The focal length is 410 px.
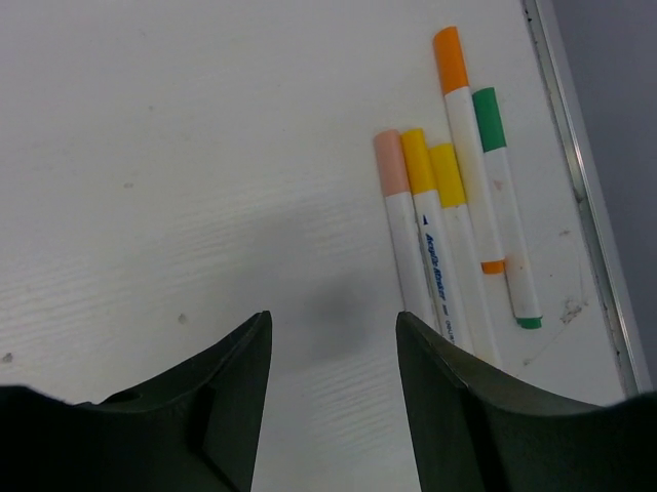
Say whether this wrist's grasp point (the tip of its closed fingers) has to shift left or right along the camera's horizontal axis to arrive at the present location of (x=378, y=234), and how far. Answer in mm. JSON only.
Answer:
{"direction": "right", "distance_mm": 22}

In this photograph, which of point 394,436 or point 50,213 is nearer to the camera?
point 50,213

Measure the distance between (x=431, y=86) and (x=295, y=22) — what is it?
2.88 inches

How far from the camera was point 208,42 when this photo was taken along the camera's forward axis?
0.185 m

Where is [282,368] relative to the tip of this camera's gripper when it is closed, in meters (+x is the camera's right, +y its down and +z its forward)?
(-0.024, 0.037, 0.042)

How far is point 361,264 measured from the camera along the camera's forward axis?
19.7cm

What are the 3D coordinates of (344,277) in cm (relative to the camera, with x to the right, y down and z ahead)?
(0.4, 1.2, 19.5)

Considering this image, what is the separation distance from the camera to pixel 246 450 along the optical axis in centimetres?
10.6

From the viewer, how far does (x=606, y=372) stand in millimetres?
220

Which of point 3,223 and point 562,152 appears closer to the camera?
point 3,223

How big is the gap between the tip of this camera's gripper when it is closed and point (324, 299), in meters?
0.045

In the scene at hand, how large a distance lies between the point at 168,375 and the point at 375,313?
125 millimetres

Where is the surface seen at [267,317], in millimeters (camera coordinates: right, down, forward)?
(-24, 22, 138)

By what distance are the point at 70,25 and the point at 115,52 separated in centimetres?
2.1

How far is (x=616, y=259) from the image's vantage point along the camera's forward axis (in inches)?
9.09

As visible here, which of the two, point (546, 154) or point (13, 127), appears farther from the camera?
point (546, 154)

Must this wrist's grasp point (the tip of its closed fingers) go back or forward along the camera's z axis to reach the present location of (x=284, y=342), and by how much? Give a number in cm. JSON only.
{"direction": "forward", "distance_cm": 4.2}

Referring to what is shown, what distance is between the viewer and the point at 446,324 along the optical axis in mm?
200

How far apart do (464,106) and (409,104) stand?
1.05 inches

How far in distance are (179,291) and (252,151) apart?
0.073 metres

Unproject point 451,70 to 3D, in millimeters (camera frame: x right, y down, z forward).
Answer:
(55, -88, 193)

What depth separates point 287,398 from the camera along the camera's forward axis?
19.2 cm

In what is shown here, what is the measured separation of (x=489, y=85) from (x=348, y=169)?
3.39 inches

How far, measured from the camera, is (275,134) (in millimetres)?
190

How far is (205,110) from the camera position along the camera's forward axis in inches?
7.28
